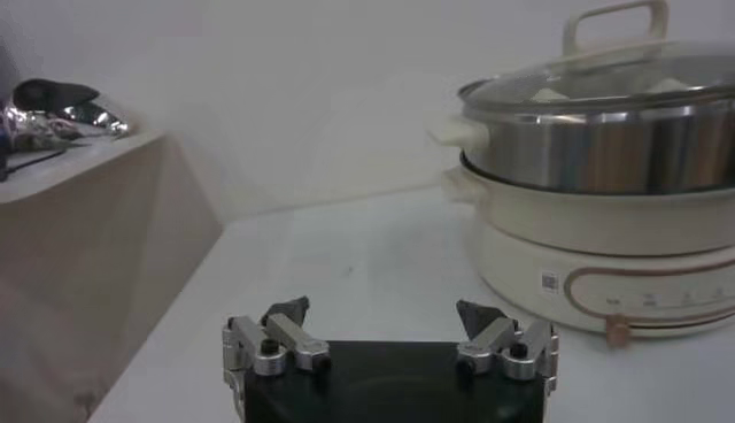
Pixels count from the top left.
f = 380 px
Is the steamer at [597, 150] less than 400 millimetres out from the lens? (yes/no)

yes

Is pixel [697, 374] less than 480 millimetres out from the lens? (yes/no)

yes

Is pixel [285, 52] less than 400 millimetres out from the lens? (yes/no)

no

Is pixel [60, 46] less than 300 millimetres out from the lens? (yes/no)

no

